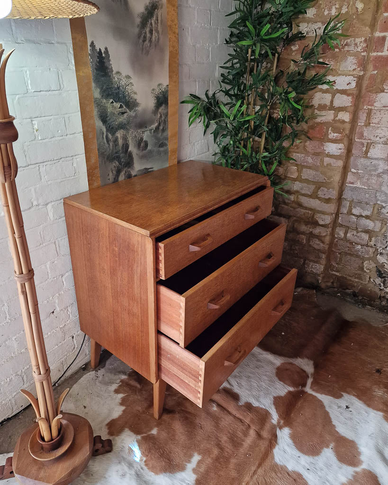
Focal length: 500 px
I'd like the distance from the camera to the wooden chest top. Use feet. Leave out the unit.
5.7
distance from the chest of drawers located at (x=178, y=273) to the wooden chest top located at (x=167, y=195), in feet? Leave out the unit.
1.0
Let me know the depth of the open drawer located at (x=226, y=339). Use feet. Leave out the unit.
5.3
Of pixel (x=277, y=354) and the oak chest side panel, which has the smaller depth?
oak chest side panel
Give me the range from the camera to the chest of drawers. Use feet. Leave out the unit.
6.0
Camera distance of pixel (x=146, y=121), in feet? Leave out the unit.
6.4
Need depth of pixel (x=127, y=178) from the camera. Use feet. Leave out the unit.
6.3
